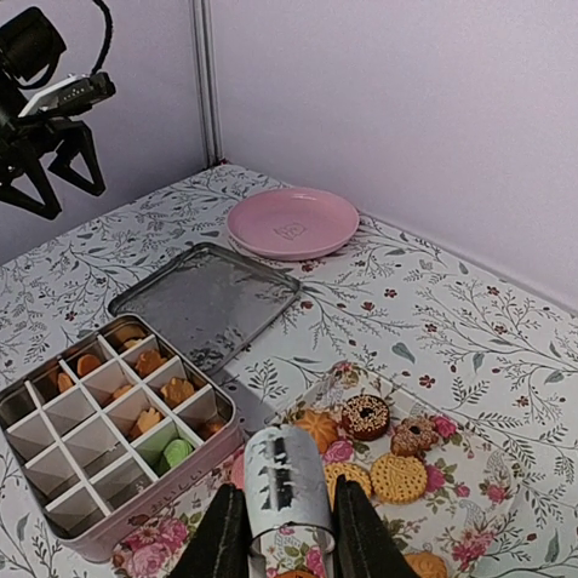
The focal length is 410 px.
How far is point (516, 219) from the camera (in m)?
0.50
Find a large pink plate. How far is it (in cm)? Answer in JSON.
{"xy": [287, 223], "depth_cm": 63.7}
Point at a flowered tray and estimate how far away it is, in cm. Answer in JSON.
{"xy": [455, 521], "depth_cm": 27.9}
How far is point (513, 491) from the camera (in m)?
0.28
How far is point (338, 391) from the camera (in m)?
0.39
